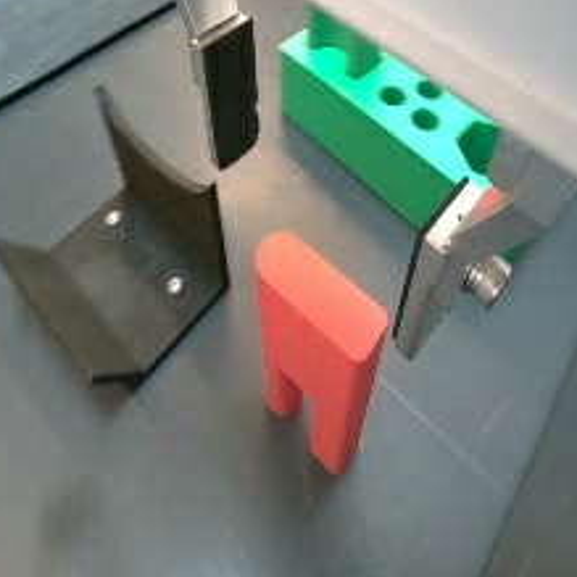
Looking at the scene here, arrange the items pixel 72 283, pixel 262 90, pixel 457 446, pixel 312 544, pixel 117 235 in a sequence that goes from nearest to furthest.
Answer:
pixel 312 544, pixel 457 446, pixel 72 283, pixel 117 235, pixel 262 90

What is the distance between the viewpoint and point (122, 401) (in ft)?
0.863

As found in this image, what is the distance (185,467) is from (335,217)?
18.6 cm

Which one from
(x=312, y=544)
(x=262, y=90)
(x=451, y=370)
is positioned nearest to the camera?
(x=312, y=544)

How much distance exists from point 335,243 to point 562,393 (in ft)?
0.562

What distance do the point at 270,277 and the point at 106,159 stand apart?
263mm

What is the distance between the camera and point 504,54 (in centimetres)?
6.4

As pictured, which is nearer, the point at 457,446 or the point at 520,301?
the point at 457,446

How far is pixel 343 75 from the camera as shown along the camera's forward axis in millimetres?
344

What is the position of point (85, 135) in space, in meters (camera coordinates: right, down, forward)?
(-0.190, -0.107, 0.389)

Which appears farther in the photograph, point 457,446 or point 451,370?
point 451,370

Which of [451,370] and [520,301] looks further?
[520,301]

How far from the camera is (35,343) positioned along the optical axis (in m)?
0.284

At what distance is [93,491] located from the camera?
237mm

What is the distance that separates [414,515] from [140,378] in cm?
18.2

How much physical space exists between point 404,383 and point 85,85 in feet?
1.262

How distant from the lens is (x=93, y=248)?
314 millimetres

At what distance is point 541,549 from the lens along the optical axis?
7.74 inches

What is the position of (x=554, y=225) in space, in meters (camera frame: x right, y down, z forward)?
(0.219, -0.039, 0.333)

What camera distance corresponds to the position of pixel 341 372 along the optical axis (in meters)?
0.171

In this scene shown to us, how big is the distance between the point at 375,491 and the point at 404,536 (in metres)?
0.024

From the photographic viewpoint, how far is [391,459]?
0.244m

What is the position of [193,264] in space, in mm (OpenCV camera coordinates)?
(-70, -13, 305)
